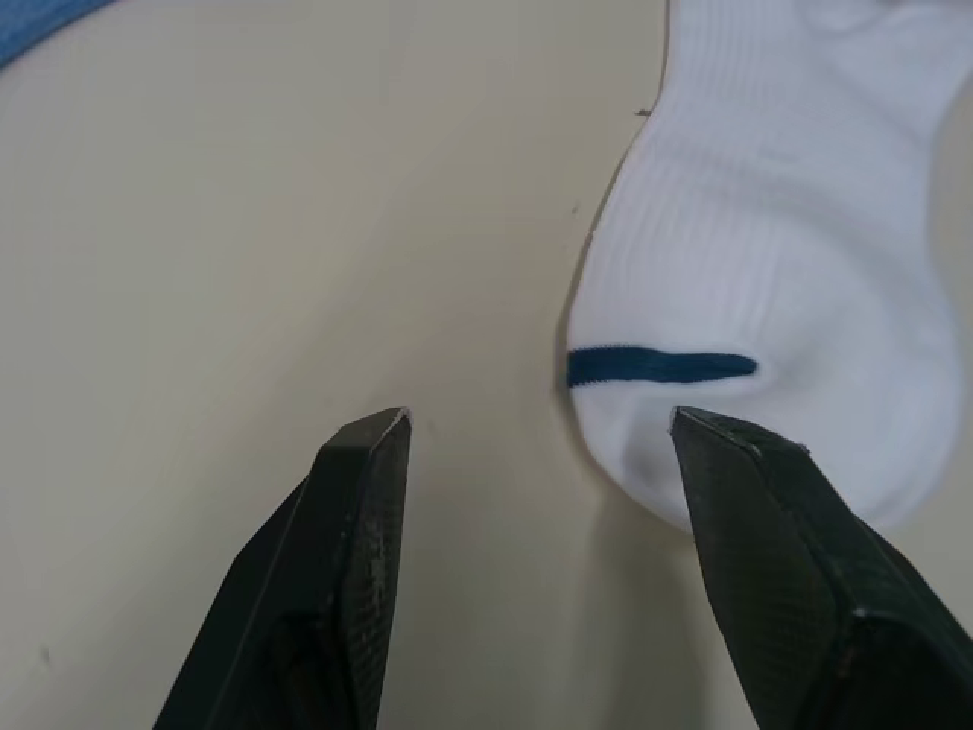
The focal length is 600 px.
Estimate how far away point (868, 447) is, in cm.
12.2
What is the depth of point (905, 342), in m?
0.136
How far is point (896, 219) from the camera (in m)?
0.158
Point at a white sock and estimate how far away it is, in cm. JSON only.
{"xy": [757, 288], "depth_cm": 14.0}
